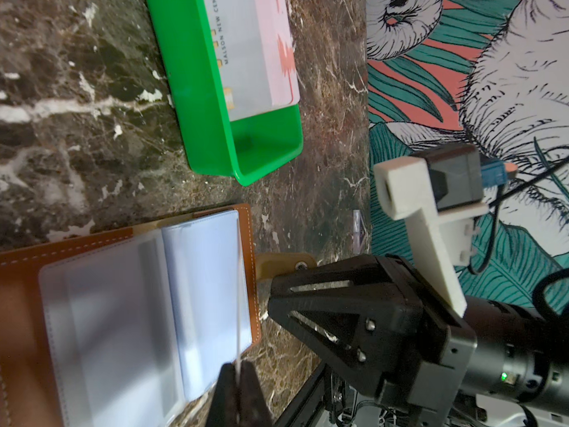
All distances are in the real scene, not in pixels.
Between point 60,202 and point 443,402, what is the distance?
207 mm

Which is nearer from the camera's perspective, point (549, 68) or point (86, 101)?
point (86, 101)

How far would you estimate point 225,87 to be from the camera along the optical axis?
156 mm

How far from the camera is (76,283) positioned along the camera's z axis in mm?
96

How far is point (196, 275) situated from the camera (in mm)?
155

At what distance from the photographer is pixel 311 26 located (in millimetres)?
354

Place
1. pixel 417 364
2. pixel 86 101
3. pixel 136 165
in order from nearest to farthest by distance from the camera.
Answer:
pixel 86 101, pixel 136 165, pixel 417 364

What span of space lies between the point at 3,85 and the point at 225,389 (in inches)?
4.79

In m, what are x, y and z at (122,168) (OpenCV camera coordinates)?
(-0.079, -0.021, 0.123)

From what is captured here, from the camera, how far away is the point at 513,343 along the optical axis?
185 millimetres

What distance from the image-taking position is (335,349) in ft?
0.642

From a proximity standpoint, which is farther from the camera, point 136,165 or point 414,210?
point 414,210

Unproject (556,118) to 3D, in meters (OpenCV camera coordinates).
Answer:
(0.473, -0.157, 0.592)

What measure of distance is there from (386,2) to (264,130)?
67.2 cm

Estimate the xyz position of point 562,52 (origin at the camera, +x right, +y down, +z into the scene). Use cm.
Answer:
(47.5, -26.2, 58.6)

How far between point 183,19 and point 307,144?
22.2cm

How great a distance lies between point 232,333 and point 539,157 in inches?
26.31

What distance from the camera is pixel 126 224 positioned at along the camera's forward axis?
0.409 feet

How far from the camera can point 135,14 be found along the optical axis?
13.2 cm

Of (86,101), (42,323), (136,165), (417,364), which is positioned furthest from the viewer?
(417,364)

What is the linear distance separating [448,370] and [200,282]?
0.137 m

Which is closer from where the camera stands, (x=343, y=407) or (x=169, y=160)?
(x=169, y=160)

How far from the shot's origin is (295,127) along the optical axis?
213 millimetres
